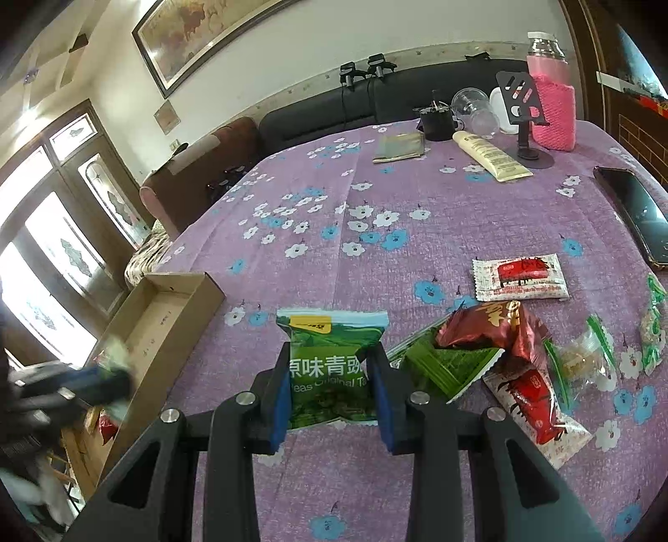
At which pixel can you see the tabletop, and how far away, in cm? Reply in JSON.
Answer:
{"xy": [334, 249], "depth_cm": 24.8}

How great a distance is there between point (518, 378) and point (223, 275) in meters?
0.314

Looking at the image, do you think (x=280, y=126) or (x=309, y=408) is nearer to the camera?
(x=309, y=408)

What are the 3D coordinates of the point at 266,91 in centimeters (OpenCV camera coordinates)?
(-46.8, -134.7, 140.3)

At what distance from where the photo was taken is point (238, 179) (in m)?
1.372

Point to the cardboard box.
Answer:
[166,329]

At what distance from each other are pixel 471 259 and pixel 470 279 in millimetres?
20

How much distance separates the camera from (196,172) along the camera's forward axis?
124.0cm

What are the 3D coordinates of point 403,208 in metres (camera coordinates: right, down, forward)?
(0.073, -0.077, 0.254)

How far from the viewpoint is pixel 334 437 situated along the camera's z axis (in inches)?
5.13

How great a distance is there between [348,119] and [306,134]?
0.942 ft

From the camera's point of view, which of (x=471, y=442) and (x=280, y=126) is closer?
(x=471, y=442)

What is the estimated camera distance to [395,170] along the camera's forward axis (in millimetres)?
323

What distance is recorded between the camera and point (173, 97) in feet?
4.999

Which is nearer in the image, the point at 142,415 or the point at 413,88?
the point at 142,415

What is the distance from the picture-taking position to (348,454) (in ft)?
0.394

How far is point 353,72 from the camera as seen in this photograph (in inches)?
42.76

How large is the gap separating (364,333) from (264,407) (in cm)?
4.9

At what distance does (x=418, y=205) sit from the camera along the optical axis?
247 mm
